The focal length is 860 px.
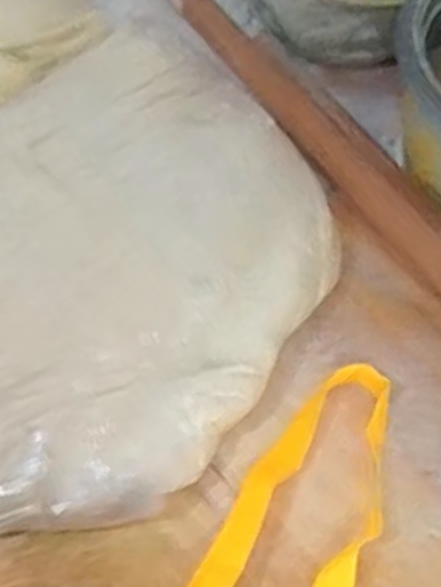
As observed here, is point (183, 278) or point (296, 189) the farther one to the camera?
point (296, 189)

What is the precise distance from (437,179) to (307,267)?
159 millimetres

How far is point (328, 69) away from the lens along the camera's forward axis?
825mm

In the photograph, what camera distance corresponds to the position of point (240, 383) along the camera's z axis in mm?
569

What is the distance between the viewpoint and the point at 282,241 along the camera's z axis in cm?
61.5

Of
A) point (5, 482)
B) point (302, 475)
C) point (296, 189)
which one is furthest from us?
point (296, 189)

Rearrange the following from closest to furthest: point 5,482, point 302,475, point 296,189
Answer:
point 5,482 < point 302,475 < point 296,189

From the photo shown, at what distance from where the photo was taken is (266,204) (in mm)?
624

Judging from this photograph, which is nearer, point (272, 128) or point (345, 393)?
point (345, 393)

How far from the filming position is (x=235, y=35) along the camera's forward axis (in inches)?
32.23

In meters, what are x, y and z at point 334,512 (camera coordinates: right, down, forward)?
(0.077, 0.148, 0.567)

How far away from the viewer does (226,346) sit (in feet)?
1.885

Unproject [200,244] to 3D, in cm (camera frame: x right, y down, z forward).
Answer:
(-1.4, -3.2, 59.8)

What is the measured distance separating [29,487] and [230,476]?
13.7cm

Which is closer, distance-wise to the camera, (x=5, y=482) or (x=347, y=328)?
(x=5, y=482)

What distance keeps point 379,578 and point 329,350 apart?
0.177m

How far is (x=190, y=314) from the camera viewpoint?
575mm

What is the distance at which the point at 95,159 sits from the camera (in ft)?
2.010

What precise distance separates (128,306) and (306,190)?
0.175m

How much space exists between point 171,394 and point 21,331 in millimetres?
102

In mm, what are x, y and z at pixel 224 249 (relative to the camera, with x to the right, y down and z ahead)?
(3, -29, 601)

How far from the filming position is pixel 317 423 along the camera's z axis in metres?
0.596

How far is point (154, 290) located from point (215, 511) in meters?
0.152
